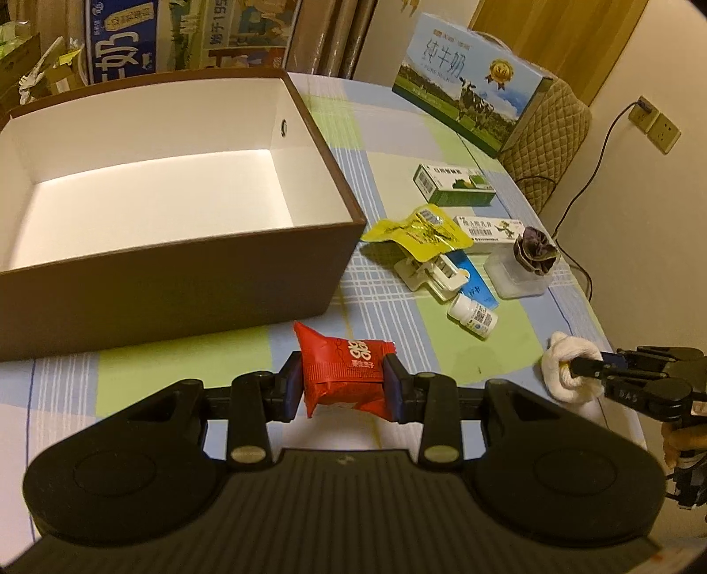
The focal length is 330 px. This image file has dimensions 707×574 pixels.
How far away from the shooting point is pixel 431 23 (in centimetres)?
49.0

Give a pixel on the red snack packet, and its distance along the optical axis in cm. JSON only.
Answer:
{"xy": [342, 375], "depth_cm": 13.3}

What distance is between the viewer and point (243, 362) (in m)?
0.25

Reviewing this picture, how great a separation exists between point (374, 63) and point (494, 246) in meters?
1.12

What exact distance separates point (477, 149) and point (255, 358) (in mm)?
570

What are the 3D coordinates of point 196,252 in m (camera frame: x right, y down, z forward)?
(-0.081, -0.015, 0.165)

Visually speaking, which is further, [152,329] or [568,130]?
[568,130]

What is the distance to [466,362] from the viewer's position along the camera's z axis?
299 mm

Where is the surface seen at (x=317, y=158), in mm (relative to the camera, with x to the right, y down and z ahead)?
(-23, -97, 253)

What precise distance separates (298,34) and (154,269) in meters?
1.51

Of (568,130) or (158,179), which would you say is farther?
(568,130)

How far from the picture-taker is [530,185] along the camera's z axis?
88.1 cm

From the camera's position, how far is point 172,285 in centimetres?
18.0

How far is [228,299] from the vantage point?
0.712ft

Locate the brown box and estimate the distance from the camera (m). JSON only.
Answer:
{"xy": [176, 274], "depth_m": 0.173}

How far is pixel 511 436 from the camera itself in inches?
2.37

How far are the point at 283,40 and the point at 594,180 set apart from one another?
0.93 m

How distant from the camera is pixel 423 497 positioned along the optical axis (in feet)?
0.16
